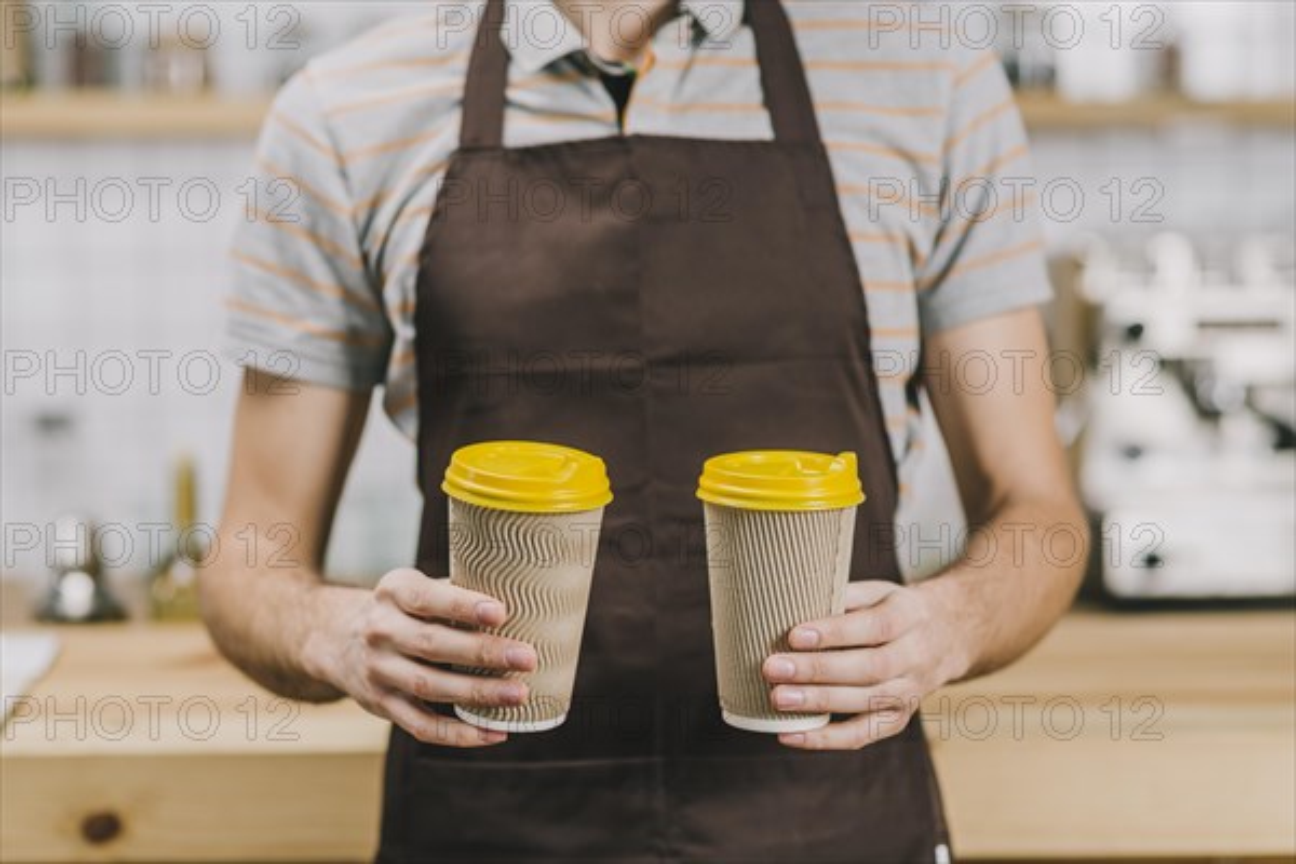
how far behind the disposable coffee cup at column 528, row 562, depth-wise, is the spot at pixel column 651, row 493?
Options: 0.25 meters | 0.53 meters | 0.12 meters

0.25 meters

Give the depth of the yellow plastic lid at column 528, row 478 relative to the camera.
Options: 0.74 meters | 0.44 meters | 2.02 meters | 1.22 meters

1.22 meters

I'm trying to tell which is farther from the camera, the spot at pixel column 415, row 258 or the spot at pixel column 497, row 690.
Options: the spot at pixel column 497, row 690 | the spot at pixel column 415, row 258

the spot at pixel column 415, row 258

